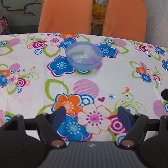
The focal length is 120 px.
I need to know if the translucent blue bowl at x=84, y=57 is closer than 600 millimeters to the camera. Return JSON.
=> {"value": true}
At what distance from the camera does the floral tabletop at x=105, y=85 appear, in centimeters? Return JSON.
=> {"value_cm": 30.4}
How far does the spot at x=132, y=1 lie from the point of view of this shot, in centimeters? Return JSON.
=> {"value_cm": 70.0}
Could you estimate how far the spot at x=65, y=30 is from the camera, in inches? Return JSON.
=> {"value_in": 30.7}
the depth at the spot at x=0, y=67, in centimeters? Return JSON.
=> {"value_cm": 29.4}
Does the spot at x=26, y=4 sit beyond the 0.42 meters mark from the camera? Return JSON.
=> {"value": true}
